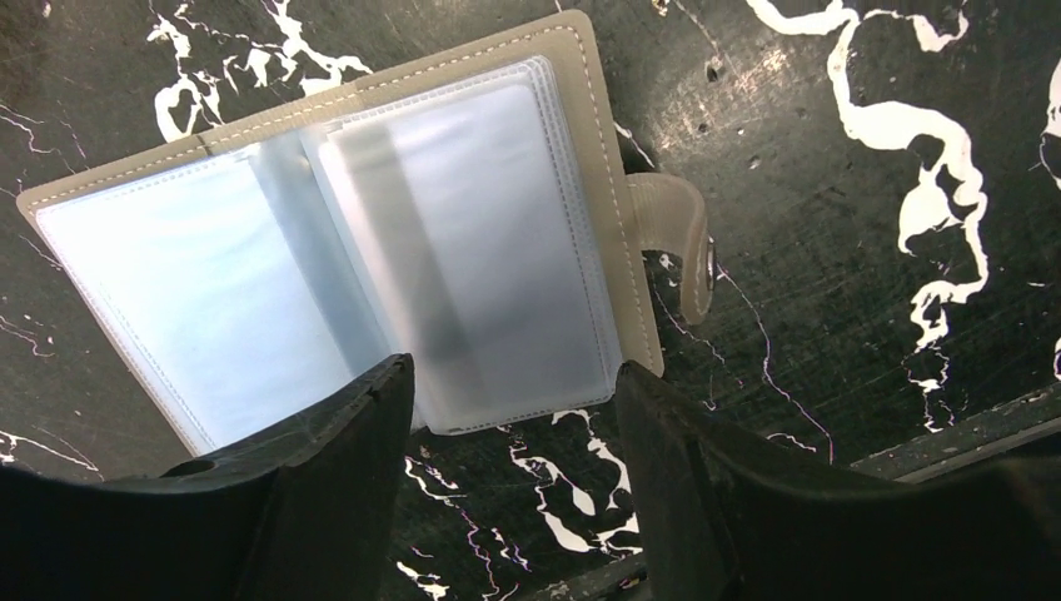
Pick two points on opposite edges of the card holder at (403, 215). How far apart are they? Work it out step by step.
Real span: about 16.9 cm
Edge pixels: (124, 357), (672, 177)
Span in the image = sqrt((672 - 124)^2 + (357 - 177)^2) = 577 px
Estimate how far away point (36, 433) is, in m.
0.19
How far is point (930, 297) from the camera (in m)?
0.16
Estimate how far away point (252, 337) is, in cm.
15.5
